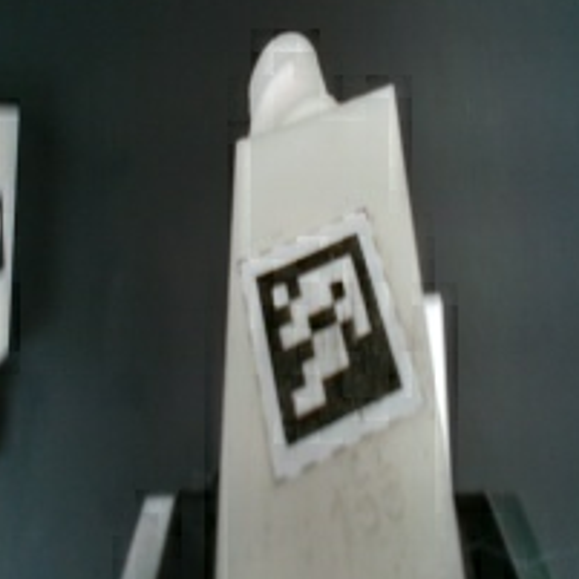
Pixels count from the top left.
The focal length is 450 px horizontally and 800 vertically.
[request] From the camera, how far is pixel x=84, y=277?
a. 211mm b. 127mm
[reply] a
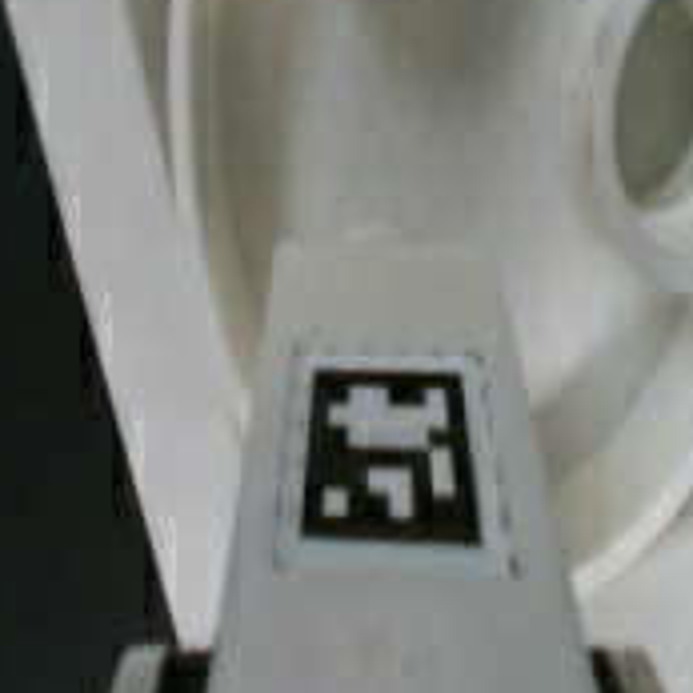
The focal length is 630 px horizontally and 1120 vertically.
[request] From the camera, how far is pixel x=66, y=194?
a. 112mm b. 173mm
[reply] a
